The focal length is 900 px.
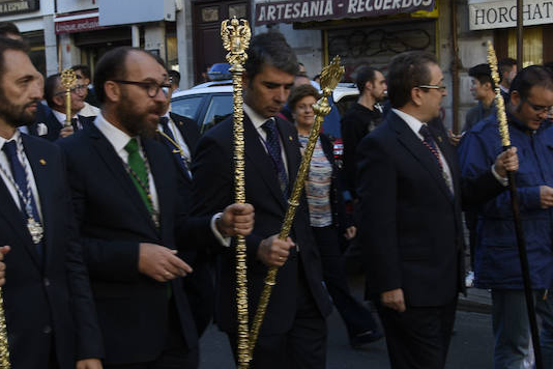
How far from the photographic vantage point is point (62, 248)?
300 cm

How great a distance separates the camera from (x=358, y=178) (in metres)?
4.22

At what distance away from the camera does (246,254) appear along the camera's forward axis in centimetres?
373

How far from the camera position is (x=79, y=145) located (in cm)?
337

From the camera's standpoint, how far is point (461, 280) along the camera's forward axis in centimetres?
423

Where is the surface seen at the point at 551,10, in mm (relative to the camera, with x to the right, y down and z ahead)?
(4310, -2722, 14490)

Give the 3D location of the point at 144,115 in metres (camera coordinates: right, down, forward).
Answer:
(-0.50, -0.26, 3.42)

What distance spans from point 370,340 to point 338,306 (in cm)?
36

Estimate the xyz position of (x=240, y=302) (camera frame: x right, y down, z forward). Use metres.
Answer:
(-0.14, 0.45, 3.46)

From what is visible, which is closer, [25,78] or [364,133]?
[25,78]

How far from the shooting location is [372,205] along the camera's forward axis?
13.4 ft

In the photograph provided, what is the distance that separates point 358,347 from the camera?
666cm

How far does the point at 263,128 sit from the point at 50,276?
1357 mm

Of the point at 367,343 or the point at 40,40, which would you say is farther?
the point at 40,40

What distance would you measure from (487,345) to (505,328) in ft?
7.08

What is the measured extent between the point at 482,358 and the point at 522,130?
89.2 inches

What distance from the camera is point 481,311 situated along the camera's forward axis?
25.5 feet

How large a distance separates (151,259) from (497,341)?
7.27 feet

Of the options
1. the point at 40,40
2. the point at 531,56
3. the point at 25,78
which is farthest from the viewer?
the point at 40,40

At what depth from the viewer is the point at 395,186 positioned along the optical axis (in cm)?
407

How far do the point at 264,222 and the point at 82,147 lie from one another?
0.88 meters

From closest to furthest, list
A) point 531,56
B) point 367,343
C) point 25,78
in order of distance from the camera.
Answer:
point 25,78 < point 367,343 < point 531,56

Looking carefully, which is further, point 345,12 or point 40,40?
point 40,40
